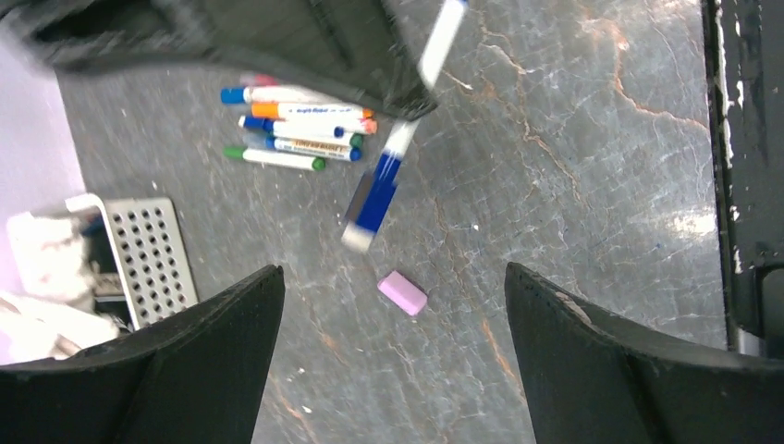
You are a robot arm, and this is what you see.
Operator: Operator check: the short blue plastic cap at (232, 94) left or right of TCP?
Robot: left
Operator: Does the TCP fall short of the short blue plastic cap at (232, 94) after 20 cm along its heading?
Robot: Yes.
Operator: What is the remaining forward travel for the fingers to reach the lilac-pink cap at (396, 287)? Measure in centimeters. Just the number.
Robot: 9.7
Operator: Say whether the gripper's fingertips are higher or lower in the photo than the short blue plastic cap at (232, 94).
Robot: Lower.
